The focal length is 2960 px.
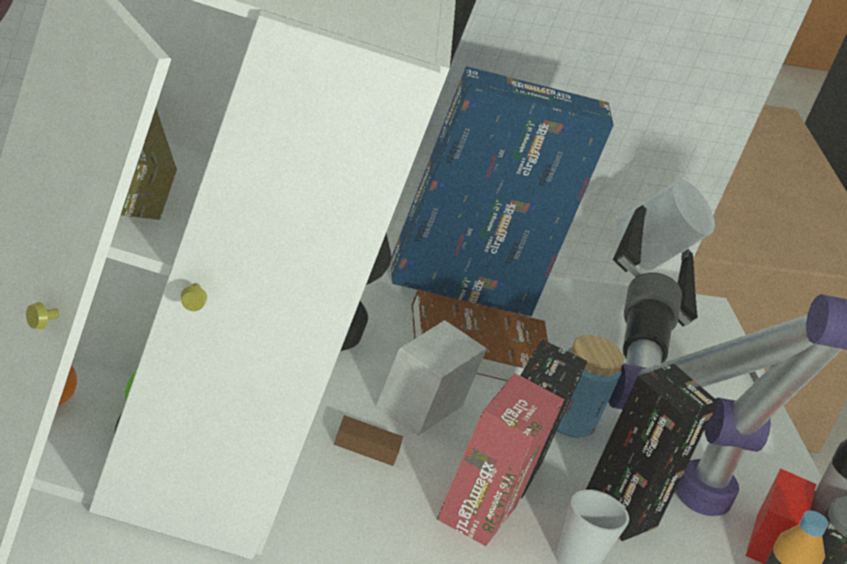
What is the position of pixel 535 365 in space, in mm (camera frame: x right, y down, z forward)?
(130, 97, 3437)

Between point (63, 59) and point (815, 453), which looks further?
point (815, 453)

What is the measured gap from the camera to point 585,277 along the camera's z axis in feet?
13.511

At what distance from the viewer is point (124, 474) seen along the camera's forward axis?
3.179 meters

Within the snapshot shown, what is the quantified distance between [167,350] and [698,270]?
1.954 m

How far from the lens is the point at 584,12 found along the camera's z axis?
3839mm

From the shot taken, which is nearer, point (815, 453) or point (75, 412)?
point (75, 412)

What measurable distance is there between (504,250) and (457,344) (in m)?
0.251

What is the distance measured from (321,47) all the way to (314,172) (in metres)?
0.143

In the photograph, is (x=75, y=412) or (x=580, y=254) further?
(x=580, y=254)

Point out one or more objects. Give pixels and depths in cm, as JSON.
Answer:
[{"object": "block", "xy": [368, 440], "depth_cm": 344.8}]

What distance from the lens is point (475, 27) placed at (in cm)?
381.0

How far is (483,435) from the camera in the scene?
3331 millimetres

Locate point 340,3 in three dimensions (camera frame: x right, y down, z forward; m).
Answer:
(-0.083, -0.277, 2.943)

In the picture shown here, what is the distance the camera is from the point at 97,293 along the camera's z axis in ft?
11.000

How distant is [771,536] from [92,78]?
1.123 metres

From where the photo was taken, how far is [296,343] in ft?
10.089

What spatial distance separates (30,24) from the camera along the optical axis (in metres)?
3.640
